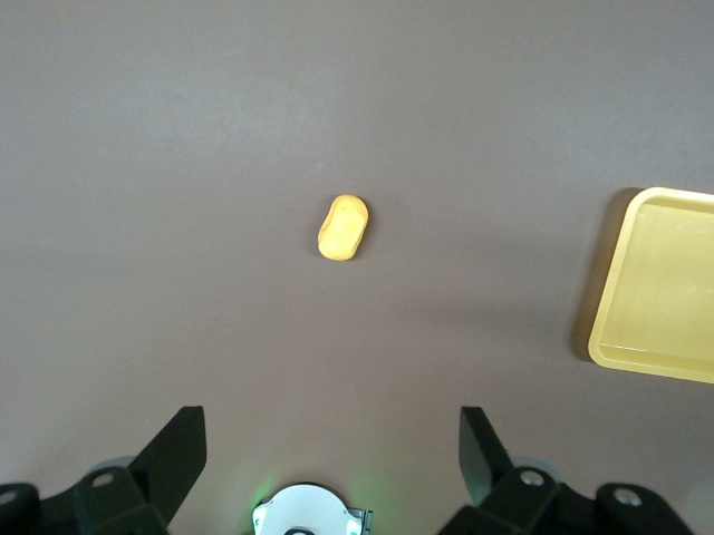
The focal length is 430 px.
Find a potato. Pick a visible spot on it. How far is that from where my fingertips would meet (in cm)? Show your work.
Where the fingertips would meet: at (333, 435), depth ≈ 16.4 cm
Potato: at (343, 227), depth ≈ 59.4 cm
Forward = object depth - fingertip depth = 59.4 - 16.4 = 43.0 cm
Right of the fingertips ≈ -1.3 cm
Down from the fingertips ≈ -12.3 cm
Straight-line distance = √(forward² + right² + down²) = √(43.0² + (-1.3)² + (-12.3)²) = 44.7 cm
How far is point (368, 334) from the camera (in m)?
0.67
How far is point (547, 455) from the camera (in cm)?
69.4
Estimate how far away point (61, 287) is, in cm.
69.3
